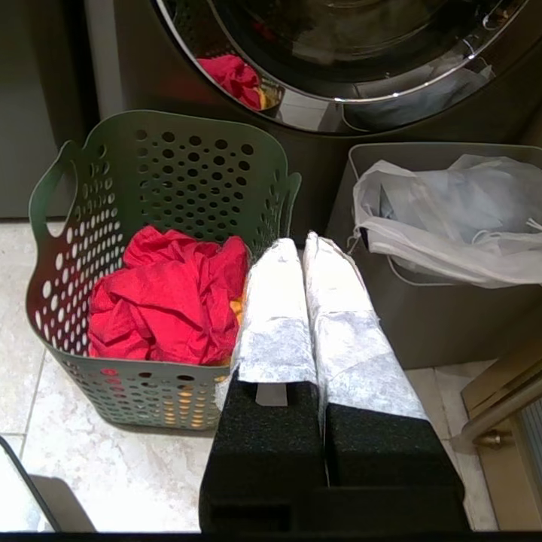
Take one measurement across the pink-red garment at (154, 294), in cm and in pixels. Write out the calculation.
Physical span ≈ 19.2 cm
Edges: (94, 287), (229, 304)
Apparent span = √((229 − 94)² + (304 − 287)²) = 136 px
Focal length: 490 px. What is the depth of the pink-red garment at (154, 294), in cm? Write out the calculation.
Distance from the camera = focal length × physical span ÷ apparent span = 490 × 19.2 ÷ 136 = 69.2 cm
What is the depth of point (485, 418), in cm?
67.9
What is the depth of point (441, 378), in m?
0.867
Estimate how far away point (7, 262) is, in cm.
87.2
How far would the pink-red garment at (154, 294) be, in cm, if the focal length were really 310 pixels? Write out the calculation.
Distance from the camera = focal length × physical span ÷ apparent span = 310 × 19.2 ÷ 136 = 43.8 cm
